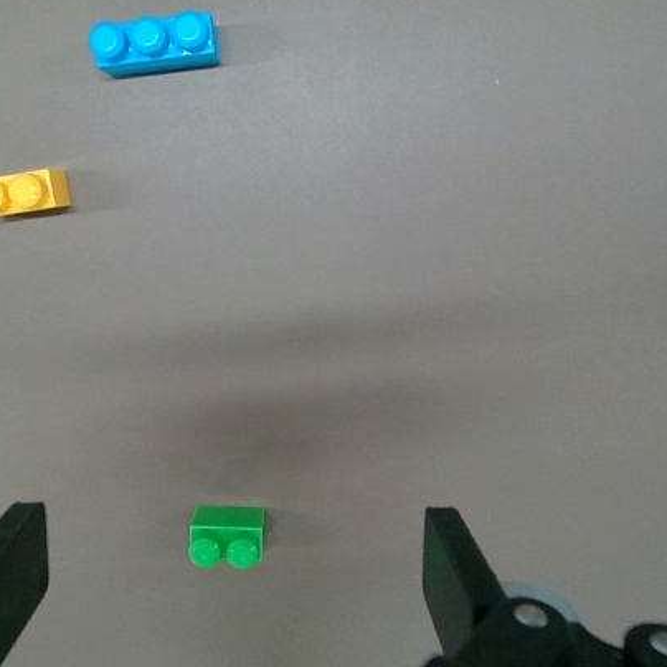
Which way along the image's horizontal axis does the blue brick at [144, 47] need to go to meet the yellow block at [40, 189]? Reply with left or right.
=> left
The yellow block at [40, 189] is where the green two-stud brick at [225, 534] has to end up. Which way does it move, left or right?
=> left
The green two-stud brick at [225, 534] wider than 130 millimetres?
=> no
Relative to the photo, should the blue brick at [144, 47] be pushed down or up so it arrives at the yellow block at [40, 189]?
=> down
Ignoring left and right, is the green two-stud brick at [225, 534] up or down from the blue brick at [144, 47] in the picture?
=> down
